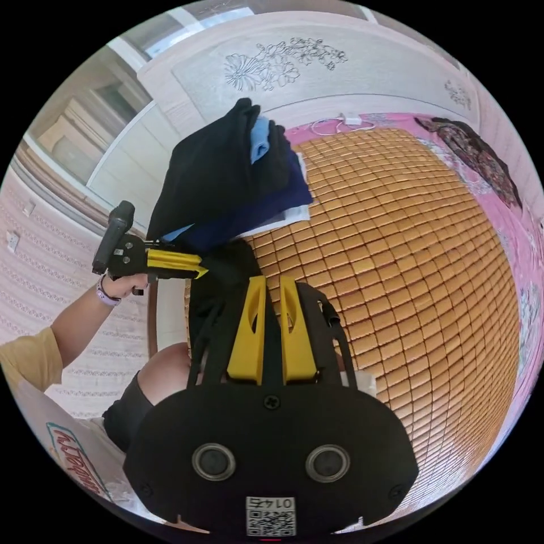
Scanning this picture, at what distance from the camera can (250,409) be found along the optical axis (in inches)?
1.63
